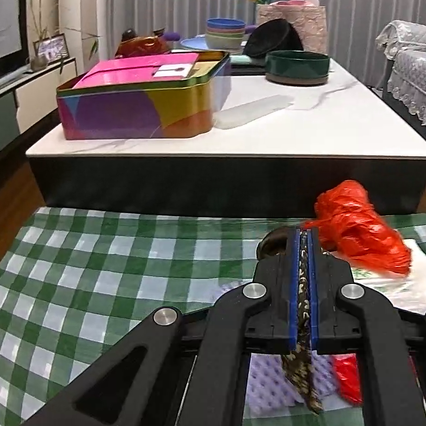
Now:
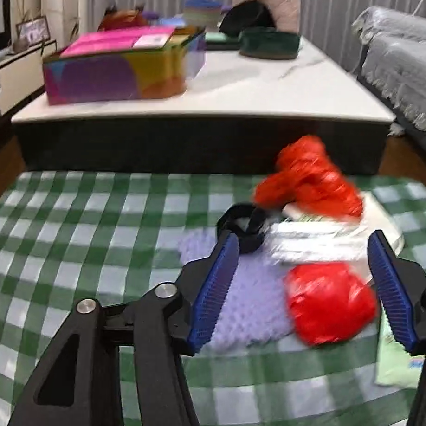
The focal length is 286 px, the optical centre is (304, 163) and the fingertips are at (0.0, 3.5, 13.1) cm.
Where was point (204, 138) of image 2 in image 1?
[236, 179]
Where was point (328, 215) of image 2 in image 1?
[374, 270]
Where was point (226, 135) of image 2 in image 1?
[258, 174]
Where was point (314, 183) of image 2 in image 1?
[358, 234]
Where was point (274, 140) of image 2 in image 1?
[310, 178]
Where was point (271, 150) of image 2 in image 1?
[307, 190]
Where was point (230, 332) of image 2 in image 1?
[274, 394]
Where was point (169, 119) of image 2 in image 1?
[197, 159]
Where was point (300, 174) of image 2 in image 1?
[343, 224]
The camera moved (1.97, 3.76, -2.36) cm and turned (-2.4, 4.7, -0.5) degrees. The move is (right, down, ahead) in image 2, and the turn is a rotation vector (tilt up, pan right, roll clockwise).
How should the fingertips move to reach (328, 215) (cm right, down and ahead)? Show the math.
Same point in image 1: (374, 270)
Lens distortion: too large to triangulate
Estimated depth ≈ 28.2 cm
Right of the camera = (x − centre x) × depth / focal length = (328 − 304) × 28.2 / 286 = 2.4 cm
Down from the camera = (y − centre y) × depth / focal length = (215 − 163) × 28.2 / 286 = 5.1 cm
From the fingertips = (right, down, depth) − fingertips = (2.4, 5.1, 28.2) − (0.0, 3.5, 13.1) = (2.4, 1.6, 15.1) cm
Between the fingers? no
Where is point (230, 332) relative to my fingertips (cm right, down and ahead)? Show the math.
Same point in image 1: (274, 394)
Lens distortion: too large to triangulate
Estimated depth ≈ 19.1 cm
Right of the camera ≈ -5.8 cm
Down from the camera ≈ 13.2 cm
From the fingertips = (right, down, depth) − fingertips = (-5.8, 13.2, 19.1) − (0.0, 3.5, 13.1) = (-5.8, 9.7, 6.0) cm
Between the fingers? no
